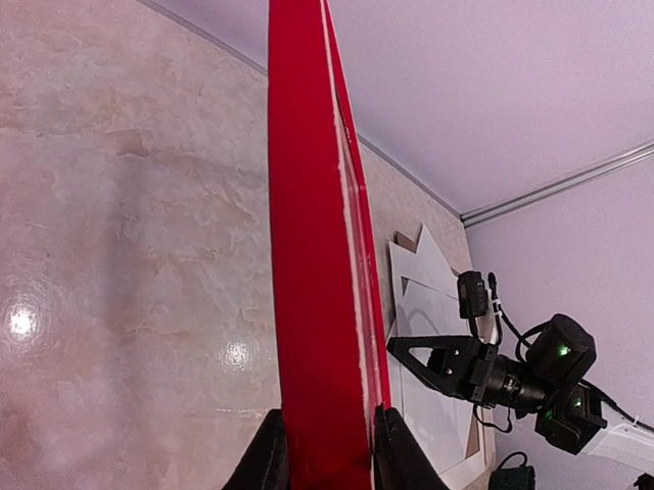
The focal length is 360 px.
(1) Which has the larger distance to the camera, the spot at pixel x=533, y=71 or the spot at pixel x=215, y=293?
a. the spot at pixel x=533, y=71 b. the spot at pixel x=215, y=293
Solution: a
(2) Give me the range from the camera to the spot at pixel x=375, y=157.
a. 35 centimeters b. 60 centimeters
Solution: b
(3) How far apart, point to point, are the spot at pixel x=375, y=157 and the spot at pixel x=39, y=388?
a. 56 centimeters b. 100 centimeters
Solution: a
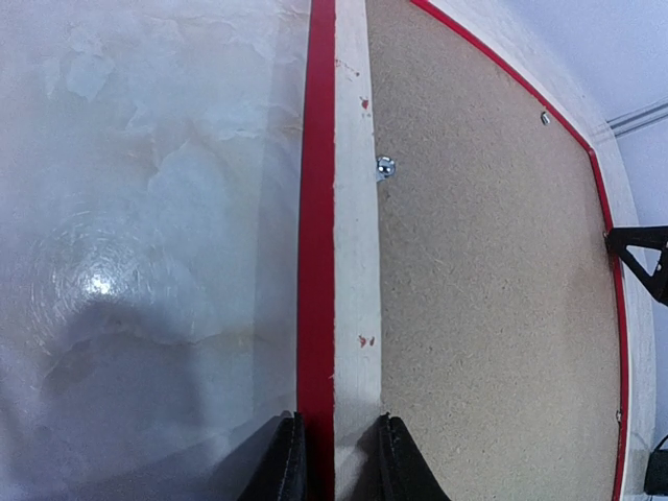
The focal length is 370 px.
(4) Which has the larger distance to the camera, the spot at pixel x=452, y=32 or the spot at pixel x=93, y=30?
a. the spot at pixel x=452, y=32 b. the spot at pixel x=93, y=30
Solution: a
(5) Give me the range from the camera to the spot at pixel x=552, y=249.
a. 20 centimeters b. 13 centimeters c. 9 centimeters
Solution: a
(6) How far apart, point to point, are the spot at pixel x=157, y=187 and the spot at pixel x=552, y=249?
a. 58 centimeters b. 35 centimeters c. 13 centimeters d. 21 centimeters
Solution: d
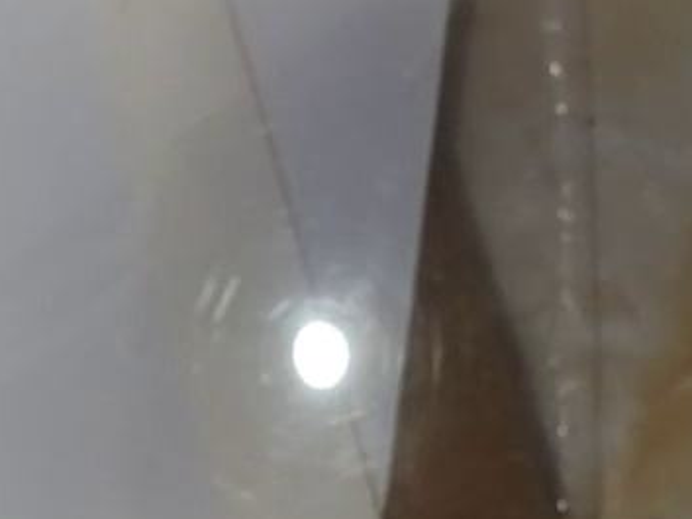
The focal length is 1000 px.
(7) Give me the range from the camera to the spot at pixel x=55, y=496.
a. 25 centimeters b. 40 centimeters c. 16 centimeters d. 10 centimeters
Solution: c
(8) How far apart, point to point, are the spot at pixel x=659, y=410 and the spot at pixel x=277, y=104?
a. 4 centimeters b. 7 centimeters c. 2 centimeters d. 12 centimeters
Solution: b
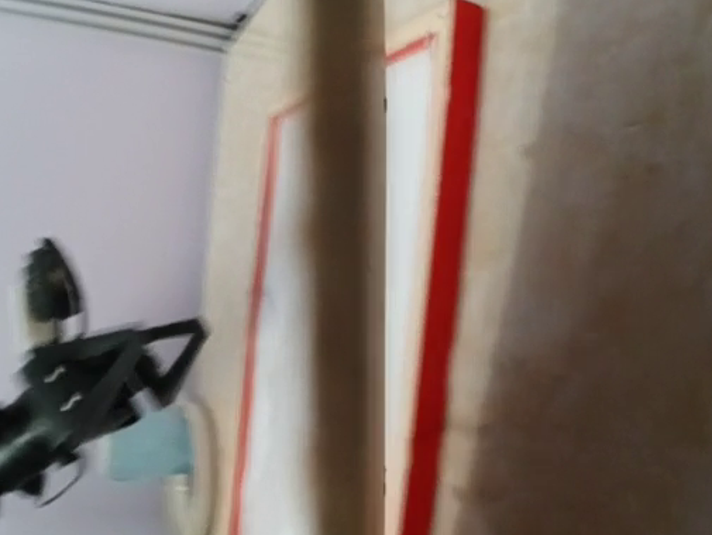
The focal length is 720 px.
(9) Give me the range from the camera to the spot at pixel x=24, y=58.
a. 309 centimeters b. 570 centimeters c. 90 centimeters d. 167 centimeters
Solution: c
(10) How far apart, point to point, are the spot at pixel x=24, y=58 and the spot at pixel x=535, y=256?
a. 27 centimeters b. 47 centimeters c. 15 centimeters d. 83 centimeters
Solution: d
